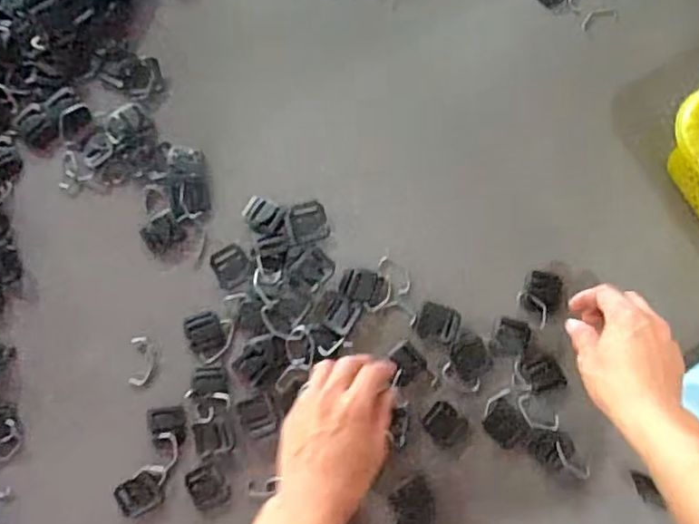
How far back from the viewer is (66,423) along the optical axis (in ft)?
1.735

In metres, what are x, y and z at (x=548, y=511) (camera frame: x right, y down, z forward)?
(0.167, 0.210, 0.498)

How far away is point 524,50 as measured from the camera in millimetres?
590

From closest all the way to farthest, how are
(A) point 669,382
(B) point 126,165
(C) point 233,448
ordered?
1. (A) point 669,382
2. (C) point 233,448
3. (B) point 126,165

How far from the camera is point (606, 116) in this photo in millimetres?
562

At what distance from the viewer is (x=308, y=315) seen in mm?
536

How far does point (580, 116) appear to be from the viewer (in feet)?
1.865

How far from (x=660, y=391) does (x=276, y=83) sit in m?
0.415

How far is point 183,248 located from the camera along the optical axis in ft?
1.826

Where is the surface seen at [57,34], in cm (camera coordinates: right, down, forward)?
(-26.0, -20.0, 59.4)

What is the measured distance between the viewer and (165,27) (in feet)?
1.973

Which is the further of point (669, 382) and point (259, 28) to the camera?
point (259, 28)

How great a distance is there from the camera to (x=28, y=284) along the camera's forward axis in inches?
21.89

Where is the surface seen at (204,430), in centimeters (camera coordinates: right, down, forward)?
(-12.2, 14.2, 52.1)

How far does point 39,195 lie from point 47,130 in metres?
0.061

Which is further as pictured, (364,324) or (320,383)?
(364,324)

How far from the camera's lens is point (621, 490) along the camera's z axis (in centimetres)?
49.0

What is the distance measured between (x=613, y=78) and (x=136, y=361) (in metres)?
0.489

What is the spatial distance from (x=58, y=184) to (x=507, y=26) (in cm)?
43.1

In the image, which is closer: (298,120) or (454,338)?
(454,338)

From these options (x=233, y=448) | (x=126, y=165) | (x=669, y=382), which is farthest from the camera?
(x=126, y=165)

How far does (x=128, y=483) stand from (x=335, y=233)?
27.3 centimetres

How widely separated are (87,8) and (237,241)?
0.837ft
